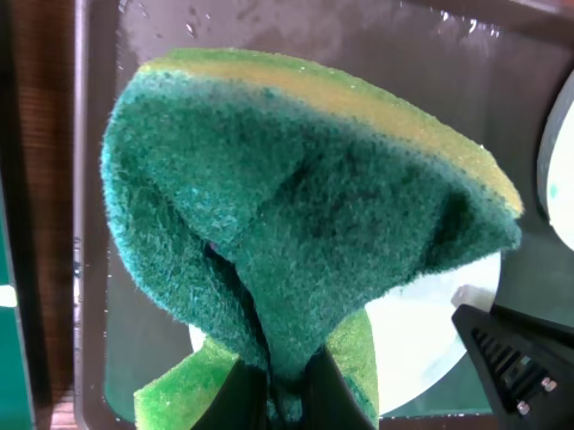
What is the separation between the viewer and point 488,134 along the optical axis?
222 mm

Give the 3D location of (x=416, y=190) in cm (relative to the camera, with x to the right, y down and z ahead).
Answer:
(2.1, -0.4, 6.3)

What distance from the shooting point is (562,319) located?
0.295 meters

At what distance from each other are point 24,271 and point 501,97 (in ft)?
0.883

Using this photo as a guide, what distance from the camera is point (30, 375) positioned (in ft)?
0.700

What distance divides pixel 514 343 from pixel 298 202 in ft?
0.661

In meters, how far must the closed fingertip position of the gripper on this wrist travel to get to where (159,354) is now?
0.161

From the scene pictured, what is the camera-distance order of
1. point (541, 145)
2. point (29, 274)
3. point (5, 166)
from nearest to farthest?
1. point (5, 166)
2. point (29, 274)
3. point (541, 145)

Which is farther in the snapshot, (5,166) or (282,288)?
(5,166)

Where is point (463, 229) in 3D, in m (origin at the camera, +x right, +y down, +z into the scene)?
(0.030, 0.003, 0.065)

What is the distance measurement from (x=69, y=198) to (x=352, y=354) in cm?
15.4

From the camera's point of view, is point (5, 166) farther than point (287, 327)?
Yes

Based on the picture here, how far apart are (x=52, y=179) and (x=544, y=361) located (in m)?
0.257

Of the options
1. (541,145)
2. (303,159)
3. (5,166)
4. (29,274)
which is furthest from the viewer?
(541,145)

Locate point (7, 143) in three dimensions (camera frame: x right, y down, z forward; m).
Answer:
(-0.122, -0.031, 0.168)

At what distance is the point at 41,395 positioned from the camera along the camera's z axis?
0.219 meters

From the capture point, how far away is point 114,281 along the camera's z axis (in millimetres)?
206

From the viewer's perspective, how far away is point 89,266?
0.632ft

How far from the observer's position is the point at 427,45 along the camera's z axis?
0.196 m

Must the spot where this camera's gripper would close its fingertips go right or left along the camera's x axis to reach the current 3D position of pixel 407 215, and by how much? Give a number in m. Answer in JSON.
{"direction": "right", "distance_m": 0.021}

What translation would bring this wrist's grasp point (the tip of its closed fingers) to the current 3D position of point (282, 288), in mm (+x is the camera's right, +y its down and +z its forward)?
(0, -21, -24)

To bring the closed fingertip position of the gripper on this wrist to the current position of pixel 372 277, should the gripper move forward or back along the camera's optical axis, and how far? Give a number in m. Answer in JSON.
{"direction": "back", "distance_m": 0.025}

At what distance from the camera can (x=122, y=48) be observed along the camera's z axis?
0.168 meters

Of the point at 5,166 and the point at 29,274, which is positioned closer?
the point at 5,166

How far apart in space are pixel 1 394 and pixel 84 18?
0.205m

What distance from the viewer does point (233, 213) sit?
67 millimetres

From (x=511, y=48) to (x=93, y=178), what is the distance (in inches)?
8.77
